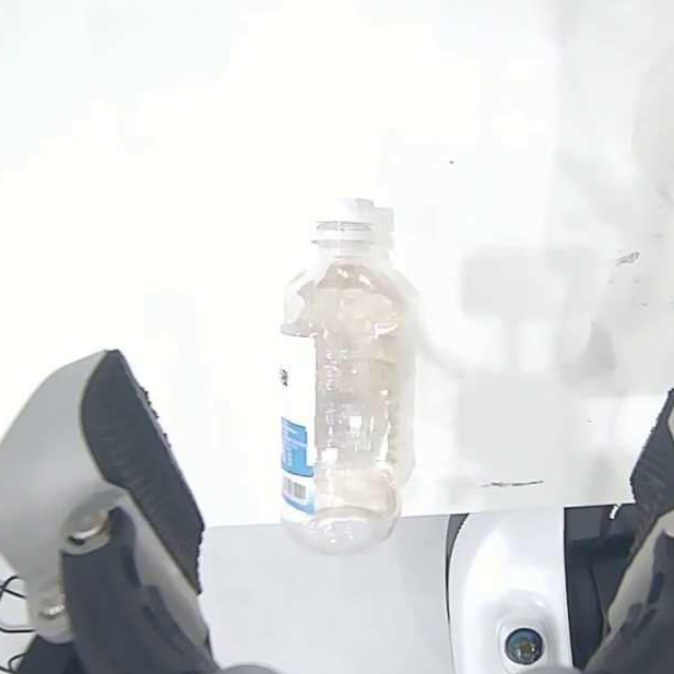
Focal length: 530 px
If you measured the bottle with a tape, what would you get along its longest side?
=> 19.1 centimeters.
